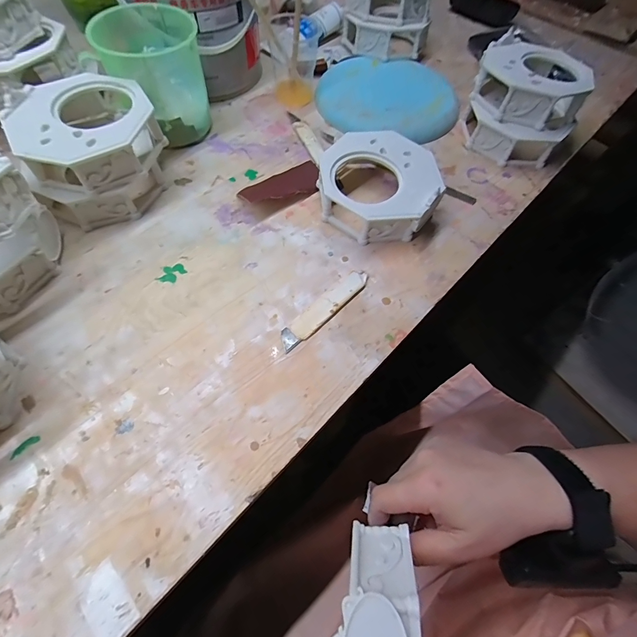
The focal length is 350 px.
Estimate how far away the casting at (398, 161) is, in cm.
35.2
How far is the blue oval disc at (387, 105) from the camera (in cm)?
44.6
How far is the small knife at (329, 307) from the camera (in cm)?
30.3
